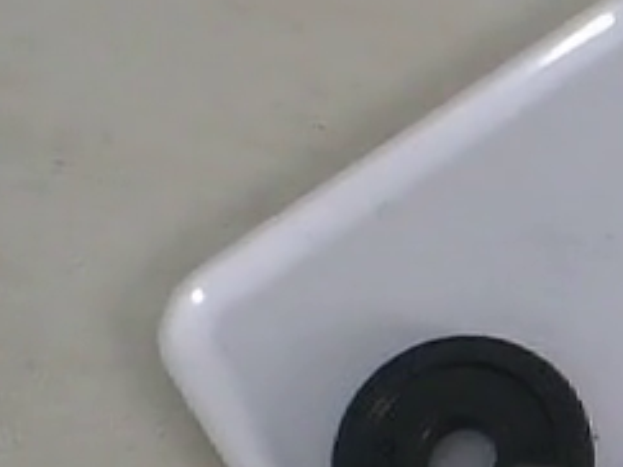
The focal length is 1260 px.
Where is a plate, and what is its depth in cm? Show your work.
Location: (431, 393)
Endpoints: (332, 456), (584, 407)
Span in the image = sqrt((584 - 332)**2 + (456 - 407)**2) = 257 px
Physical span ~ 9.3 cm
Distance from the camera = focal length * physical span / span in the image = 1260 * 9.3 / 257 = 45.6 cm
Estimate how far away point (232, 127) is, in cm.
56.5
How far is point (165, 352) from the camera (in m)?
0.498
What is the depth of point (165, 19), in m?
0.606
